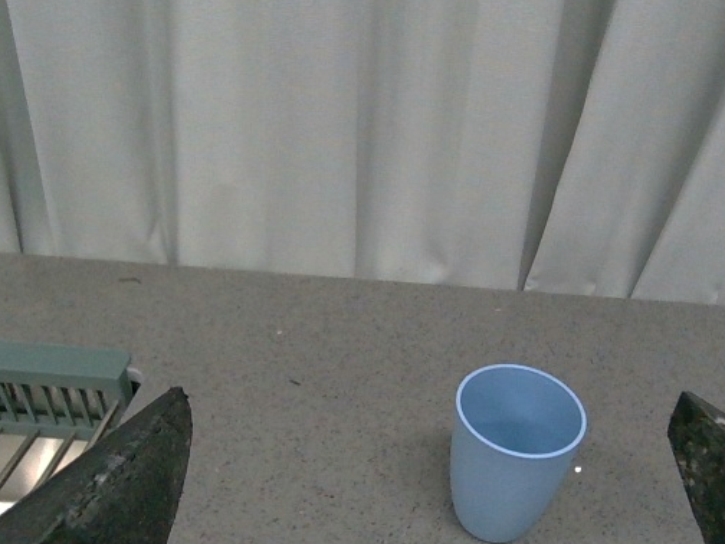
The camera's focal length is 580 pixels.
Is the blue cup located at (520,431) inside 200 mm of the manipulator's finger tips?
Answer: Nope
